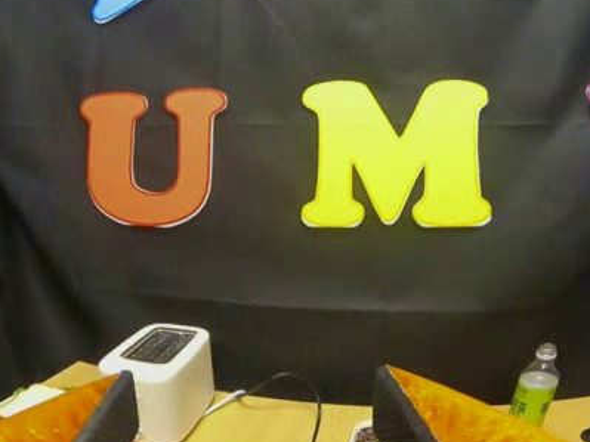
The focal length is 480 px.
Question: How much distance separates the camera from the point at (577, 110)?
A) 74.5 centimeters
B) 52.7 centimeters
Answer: A

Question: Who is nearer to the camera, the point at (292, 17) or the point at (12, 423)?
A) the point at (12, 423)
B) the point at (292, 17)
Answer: A

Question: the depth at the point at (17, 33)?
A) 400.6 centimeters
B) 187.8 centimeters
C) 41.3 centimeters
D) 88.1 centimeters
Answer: D

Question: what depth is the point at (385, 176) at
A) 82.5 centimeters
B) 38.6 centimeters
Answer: A

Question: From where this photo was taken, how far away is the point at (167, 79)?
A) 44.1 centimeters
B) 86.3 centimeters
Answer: B

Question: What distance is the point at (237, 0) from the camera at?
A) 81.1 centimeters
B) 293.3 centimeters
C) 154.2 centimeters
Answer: A

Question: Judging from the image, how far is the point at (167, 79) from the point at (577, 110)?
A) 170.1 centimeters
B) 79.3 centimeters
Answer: B

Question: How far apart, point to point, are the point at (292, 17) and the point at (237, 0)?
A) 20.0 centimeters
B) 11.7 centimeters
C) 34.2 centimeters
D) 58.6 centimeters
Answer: B

